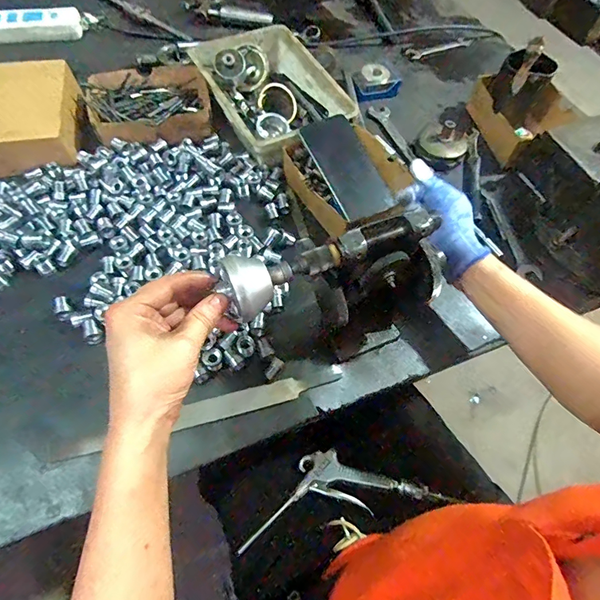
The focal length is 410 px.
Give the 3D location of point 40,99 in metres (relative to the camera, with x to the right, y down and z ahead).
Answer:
(-0.362, -0.280, 0.572)

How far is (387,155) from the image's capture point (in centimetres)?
61.6

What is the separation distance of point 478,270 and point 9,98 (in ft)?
2.159

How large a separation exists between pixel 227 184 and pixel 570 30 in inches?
93.55

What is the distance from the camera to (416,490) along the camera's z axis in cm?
50.3

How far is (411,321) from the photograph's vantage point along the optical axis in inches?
19.65

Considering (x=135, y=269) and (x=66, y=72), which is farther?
(x=66, y=72)

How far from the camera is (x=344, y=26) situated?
33.87 inches

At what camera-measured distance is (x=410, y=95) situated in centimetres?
74.2

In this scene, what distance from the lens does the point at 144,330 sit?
0.275 m

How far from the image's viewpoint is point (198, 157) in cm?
58.5

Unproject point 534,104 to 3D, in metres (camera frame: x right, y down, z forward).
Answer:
(0.394, -0.330, 0.687)

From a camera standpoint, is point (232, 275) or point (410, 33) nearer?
point (232, 275)

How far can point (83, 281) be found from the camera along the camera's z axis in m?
0.487

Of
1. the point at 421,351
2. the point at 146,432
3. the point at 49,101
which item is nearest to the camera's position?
the point at 146,432

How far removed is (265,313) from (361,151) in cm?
28.2

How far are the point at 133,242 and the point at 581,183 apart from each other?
571mm

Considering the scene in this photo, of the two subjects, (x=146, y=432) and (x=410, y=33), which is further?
(x=410, y=33)

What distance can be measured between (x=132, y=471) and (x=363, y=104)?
0.670 meters

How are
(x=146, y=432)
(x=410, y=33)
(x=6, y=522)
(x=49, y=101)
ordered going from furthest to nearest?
(x=410, y=33) > (x=49, y=101) > (x=6, y=522) > (x=146, y=432)

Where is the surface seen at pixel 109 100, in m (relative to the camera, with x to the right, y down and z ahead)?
(-0.287, -0.301, 0.616)

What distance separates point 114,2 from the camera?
823 millimetres

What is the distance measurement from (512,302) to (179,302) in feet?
1.093
